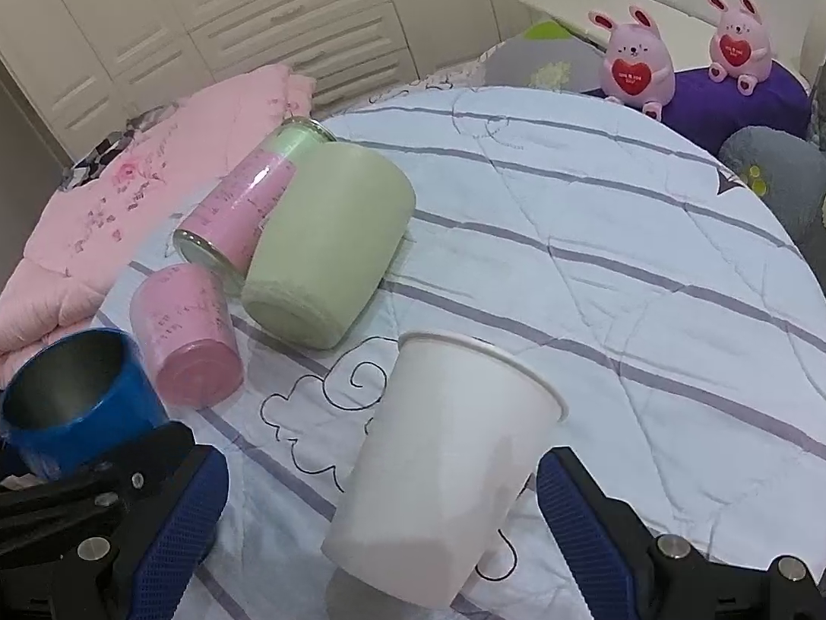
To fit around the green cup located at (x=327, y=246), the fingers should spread seven centimetres.
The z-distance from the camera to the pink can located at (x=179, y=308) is twenty-five centimetres.
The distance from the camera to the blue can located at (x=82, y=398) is seventeen centimetres.
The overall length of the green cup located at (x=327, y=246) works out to twelve centimetres.
